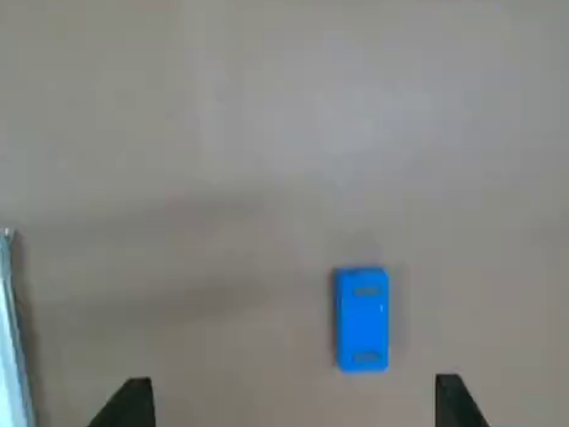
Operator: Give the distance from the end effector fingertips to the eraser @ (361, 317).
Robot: approx. 34.9 centimetres
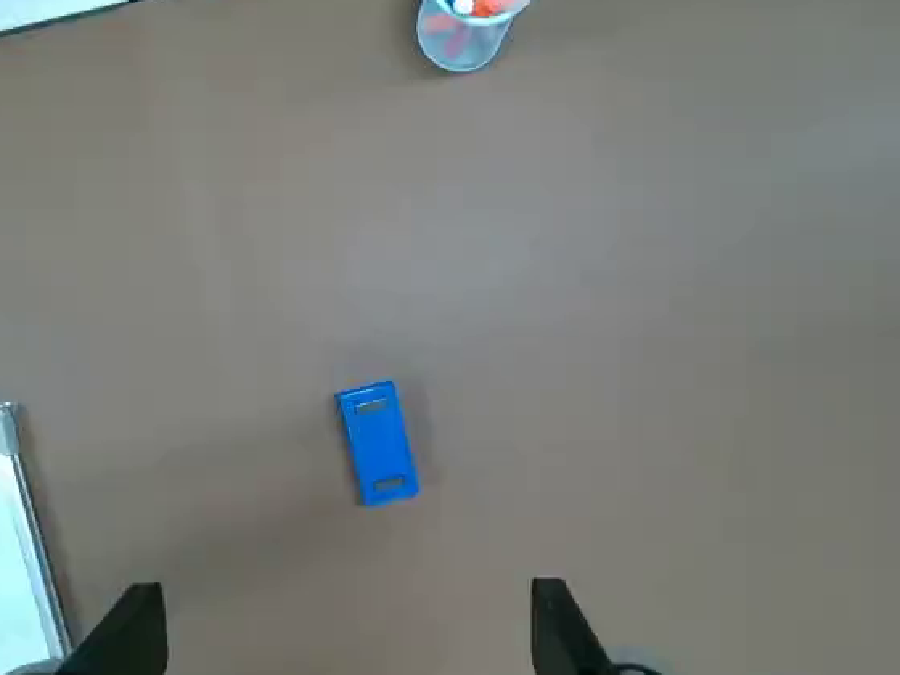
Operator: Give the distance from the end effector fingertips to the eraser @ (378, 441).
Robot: approx. 40.8 centimetres
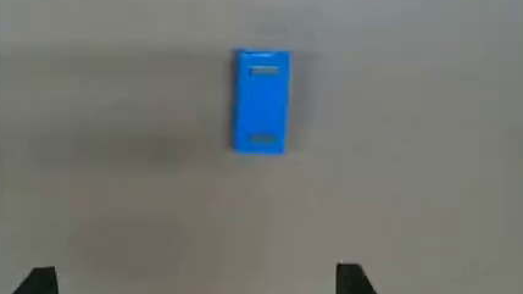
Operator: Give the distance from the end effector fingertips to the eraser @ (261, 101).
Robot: approx. 33.5 centimetres
